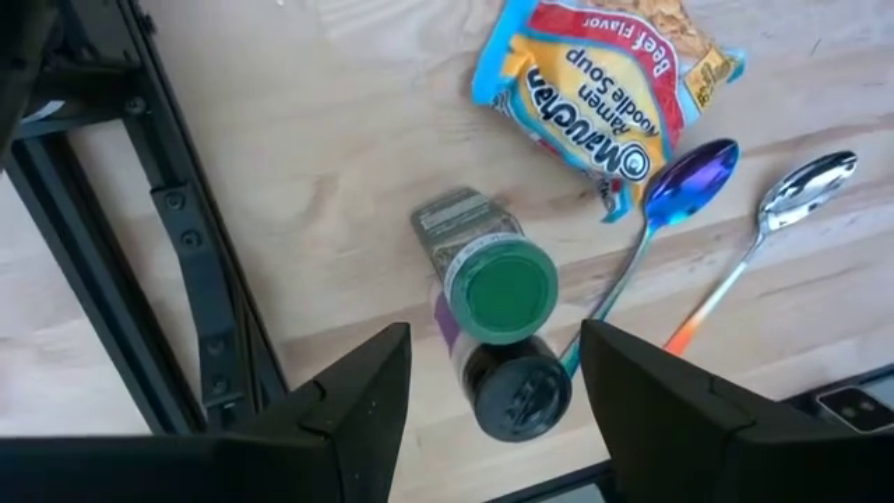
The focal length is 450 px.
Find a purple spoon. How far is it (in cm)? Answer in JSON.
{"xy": [687, 183], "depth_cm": 27.3}
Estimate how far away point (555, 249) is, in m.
0.29
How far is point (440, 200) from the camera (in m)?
0.26
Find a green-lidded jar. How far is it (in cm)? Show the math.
Location: (495, 267)
Edge pixels: (445, 285), (531, 242)
Size in pixels = √((531 − 445)² + (285 − 242)²) = 96 px
Real size ≈ 3.8 cm
Depth = focal length × real size / size in pixels = 450 × 3.8 / 96 = 17.8 cm
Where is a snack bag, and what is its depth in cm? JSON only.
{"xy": [604, 70], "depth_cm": 21.6}
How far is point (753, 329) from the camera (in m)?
0.34
